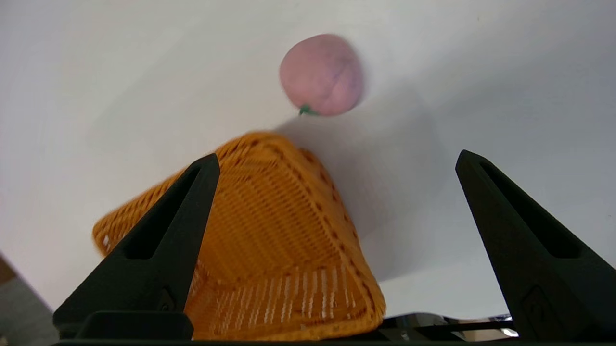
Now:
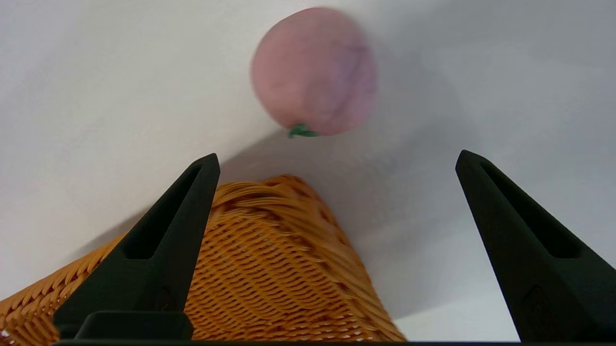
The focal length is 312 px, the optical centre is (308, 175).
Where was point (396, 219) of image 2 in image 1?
[384, 190]
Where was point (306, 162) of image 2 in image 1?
[316, 139]
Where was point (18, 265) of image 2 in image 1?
hidden
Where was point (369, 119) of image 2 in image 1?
[363, 109]
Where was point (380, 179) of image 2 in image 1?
[371, 157]
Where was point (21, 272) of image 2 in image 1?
hidden
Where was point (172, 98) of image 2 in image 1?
[227, 89]
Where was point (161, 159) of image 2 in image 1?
[216, 133]
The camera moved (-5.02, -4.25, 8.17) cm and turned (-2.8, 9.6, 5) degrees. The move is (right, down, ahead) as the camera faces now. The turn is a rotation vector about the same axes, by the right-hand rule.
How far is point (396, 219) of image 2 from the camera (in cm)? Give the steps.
In image 1: (384, 190)
Lens distortion: small
Corrected for the turn = (384, 190) rotated by (2.8, -9.6, -5) degrees = (331, 170)
Shift in x = 331 - 396 = -65 px
Pixels from centre = 331 - 308 = 23 px
Depth = (focal length × move right - pixels from centre × move ahead) / shift = (312 × (-5.02) - 23 × 8.17) / (-65) = (-1566.24 - 187.91) / (-65) = -1754.15 / (-65) = 27.0 cm
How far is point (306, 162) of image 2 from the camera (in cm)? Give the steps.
In image 1: (316, 139)
Lens distortion: small
Corrected for the turn = (316, 139) rotated by (2.8, -9.6, -5) degrees = (259, 125)
Shift in x = 259 - 306 = -47 px
Pixels from centre = 259 - 308 = -49 px
Depth = (focal length × move right - pixels from centre × move ahead) / shift = (312 × (-5.02) - (-49) × 8.17) / (-47) = (-1566.24 - (-400.33)) / (-47) = -1165.91 / (-47) = 24.8 cm
